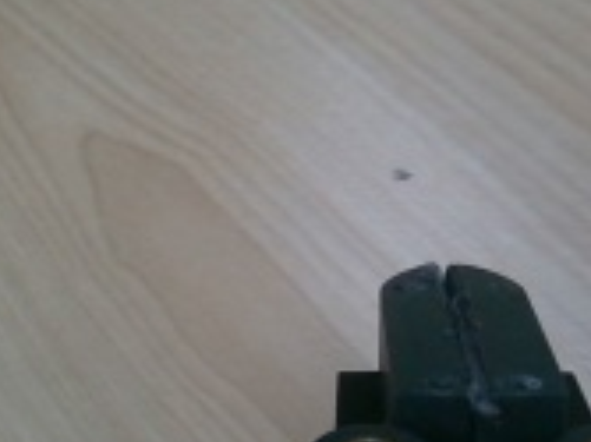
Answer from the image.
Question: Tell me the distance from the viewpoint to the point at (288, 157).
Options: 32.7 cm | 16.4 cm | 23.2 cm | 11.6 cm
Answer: 16.4 cm

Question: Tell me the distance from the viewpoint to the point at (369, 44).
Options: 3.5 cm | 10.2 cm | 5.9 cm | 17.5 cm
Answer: 17.5 cm

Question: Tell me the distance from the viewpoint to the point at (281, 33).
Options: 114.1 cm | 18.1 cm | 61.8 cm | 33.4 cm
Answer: 18.1 cm

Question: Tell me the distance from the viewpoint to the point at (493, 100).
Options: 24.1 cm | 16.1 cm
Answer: 16.1 cm

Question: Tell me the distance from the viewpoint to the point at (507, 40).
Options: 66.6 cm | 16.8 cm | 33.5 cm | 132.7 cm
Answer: 16.8 cm

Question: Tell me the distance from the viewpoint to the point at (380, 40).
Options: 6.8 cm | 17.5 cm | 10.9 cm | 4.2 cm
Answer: 17.5 cm

